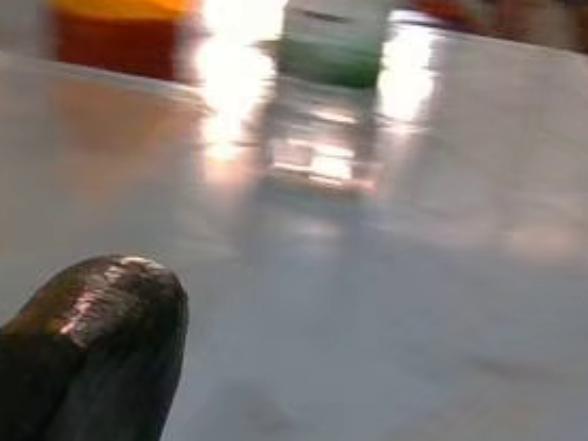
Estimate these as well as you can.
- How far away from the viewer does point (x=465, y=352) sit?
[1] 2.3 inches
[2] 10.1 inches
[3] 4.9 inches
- [2] 10.1 inches
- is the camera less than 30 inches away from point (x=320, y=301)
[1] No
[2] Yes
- [2] Yes
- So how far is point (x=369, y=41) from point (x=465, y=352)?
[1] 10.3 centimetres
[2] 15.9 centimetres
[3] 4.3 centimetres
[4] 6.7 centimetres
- [2] 15.9 centimetres
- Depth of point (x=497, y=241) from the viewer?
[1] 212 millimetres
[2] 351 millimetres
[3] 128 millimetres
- [2] 351 millimetres
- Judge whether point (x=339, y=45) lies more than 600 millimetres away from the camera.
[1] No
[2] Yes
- [1] No
